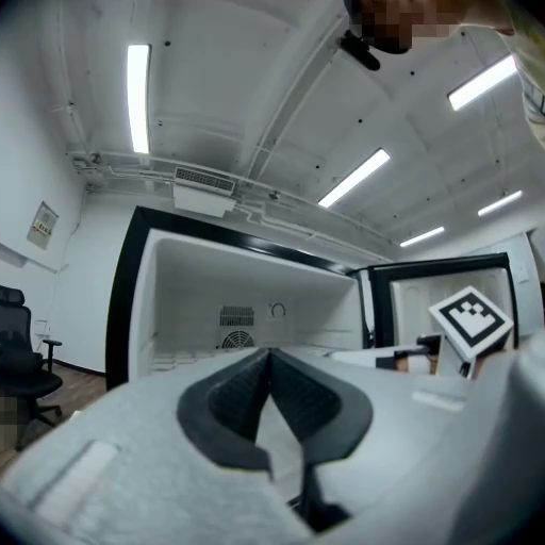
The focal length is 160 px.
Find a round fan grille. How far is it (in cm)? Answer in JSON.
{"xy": [234, 342], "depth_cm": 34.3}
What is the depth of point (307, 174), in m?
2.519
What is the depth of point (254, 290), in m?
0.368
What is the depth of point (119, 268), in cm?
11.6
